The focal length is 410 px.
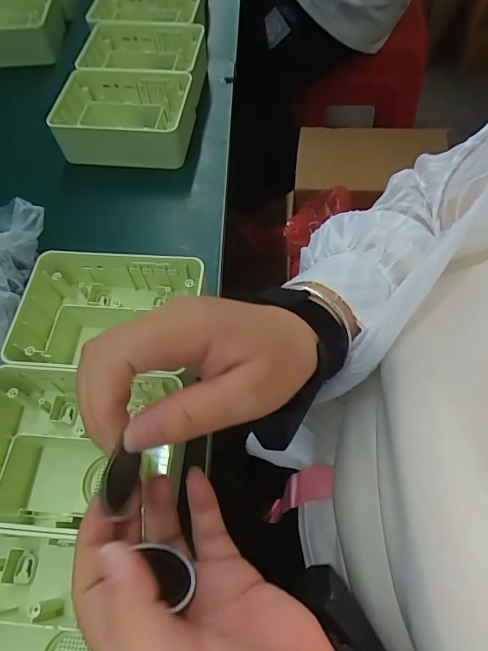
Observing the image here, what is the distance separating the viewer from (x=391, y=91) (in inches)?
50.41

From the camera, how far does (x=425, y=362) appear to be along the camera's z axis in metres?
0.23

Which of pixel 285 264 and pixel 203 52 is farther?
pixel 285 264

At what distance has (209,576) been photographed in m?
0.21

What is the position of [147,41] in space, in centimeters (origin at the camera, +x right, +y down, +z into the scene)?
(-12.2, -35.9, 52.0)

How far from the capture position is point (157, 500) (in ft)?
0.69

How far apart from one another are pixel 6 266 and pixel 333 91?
1095 mm

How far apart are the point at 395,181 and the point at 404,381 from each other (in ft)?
0.64

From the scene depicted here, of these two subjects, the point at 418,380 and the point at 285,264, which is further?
the point at 285,264

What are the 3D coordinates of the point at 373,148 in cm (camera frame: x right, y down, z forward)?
(30.3, -41.5, 96.2)

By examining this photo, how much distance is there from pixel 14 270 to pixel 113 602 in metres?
0.31

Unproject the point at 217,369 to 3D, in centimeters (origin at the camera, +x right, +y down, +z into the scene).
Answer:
(-1.3, 2.1, 19.7)

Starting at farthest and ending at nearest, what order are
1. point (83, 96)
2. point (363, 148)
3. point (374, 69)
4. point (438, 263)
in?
1. point (374, 69)
2. point (363, 148)
3. point (83, 96)
4. point (438, 263)

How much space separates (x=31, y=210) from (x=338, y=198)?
2.173 feet

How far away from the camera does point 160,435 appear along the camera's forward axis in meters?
0.18

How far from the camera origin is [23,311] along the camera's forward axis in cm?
32.6

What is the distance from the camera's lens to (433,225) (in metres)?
0.31

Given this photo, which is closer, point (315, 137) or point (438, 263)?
point (438, 263)

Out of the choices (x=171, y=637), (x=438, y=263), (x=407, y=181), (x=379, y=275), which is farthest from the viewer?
(x=407, y=181)

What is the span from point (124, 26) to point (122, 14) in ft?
0.25

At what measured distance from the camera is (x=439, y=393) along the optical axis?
21.9 cm

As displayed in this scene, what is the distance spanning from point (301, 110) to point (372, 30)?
25.5 cm

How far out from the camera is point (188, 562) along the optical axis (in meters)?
0.21
